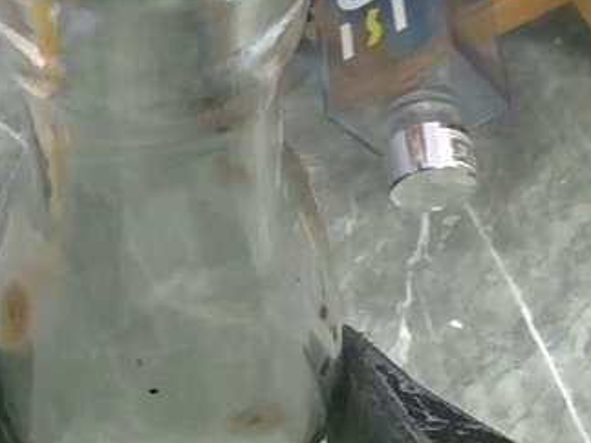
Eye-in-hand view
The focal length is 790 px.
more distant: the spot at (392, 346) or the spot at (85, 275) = The spot at (392, 346).
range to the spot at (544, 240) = 39.5 centimeters.
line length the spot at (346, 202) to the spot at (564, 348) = 11.9 centimeters.
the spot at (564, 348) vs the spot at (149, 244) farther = The spot at (564, 348).
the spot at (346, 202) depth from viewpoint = 38.9 centimeters.
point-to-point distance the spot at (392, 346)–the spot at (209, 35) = 28.9 centimeters.
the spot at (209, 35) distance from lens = 8.1 centimeters.
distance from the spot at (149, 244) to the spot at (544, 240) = 32.6 centimeters.
